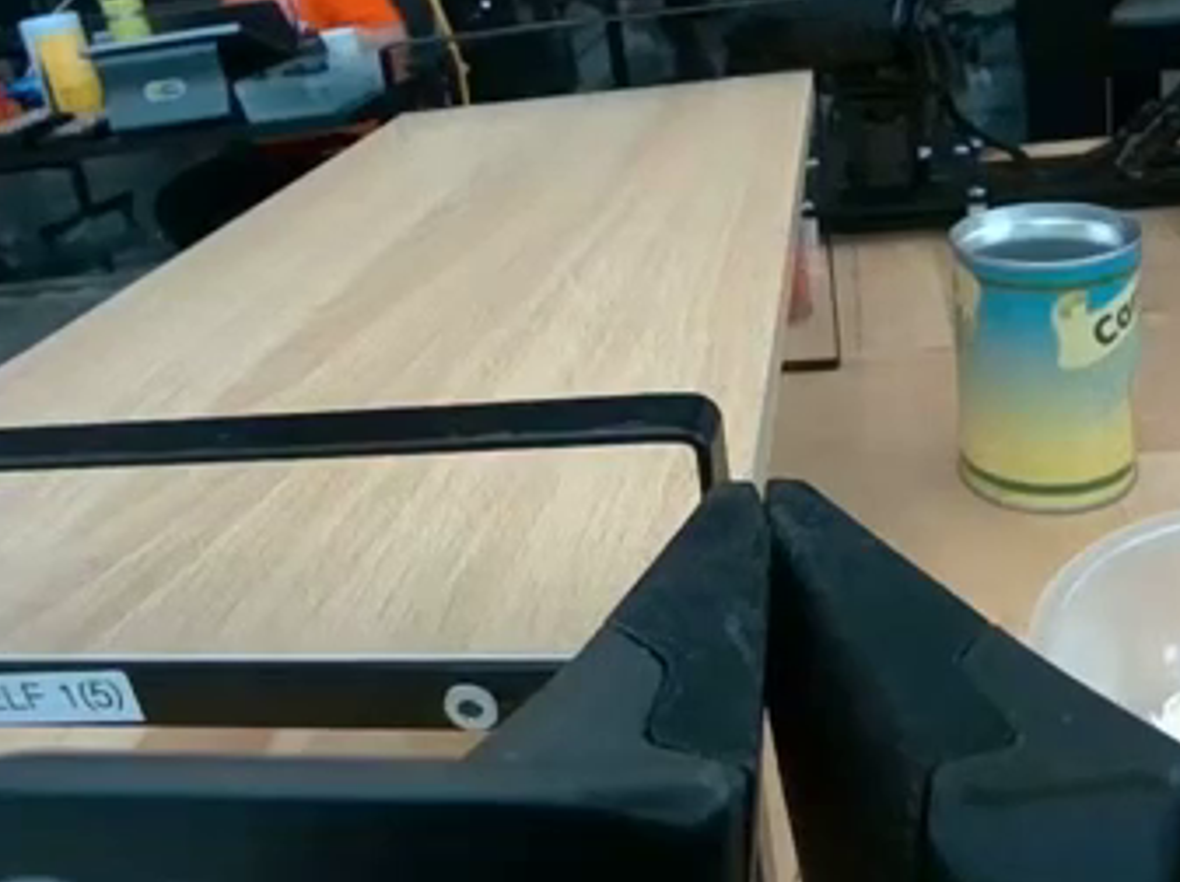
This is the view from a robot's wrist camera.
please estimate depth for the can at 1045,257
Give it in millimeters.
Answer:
around 400 mm
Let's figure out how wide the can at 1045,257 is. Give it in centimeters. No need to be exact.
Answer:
around 6 cm
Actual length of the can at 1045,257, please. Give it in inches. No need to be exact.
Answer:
around 4 in
